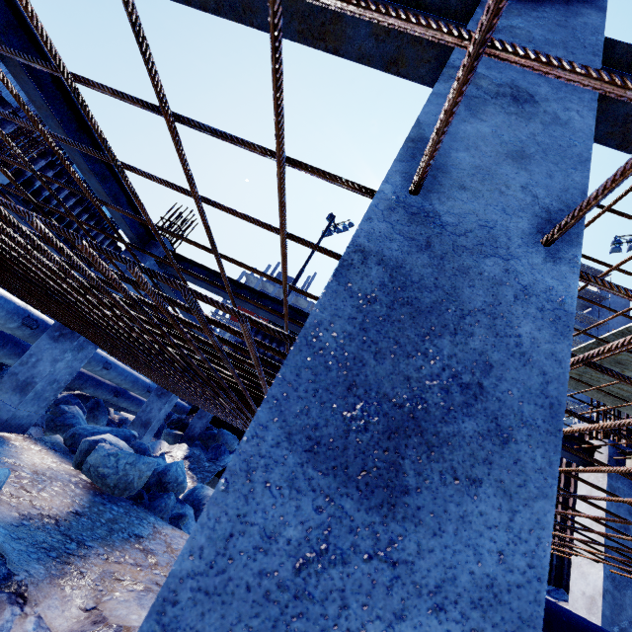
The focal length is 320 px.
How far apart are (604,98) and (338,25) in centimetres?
158

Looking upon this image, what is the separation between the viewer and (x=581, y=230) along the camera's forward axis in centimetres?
94

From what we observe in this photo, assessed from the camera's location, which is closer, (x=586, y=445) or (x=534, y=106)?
(x=534, y=106)

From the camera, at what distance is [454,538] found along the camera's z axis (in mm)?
580

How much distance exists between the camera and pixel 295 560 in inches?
21.6

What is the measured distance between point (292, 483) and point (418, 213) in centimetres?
78

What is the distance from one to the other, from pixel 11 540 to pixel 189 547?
3.46 metres

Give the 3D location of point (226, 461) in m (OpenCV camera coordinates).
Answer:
(-3.74, 6.09, 13.22)

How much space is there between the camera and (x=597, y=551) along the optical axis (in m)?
4.18

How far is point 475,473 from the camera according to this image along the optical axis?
2.07ft

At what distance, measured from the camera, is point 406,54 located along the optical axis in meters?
1.94

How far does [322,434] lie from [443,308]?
0.43 metres

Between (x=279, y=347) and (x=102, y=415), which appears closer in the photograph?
(x=102, y=415)

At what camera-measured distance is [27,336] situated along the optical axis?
23.3 ft

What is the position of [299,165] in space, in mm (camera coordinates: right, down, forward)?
(-57, -528, 1108)

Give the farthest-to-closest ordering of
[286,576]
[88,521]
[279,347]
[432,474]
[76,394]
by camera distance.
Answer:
[279,347], [76,394], [88,521], [432,474], [286,576]

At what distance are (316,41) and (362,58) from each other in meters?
0.34

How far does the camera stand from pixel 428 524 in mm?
586

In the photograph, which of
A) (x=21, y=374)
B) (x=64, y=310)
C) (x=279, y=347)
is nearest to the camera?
(x=64, y=310)

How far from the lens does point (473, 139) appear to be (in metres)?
1.09

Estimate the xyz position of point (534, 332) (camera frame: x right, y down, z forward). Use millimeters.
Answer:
(539, 40, 779)

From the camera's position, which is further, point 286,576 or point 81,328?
point 81,328

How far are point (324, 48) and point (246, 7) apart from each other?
589mm
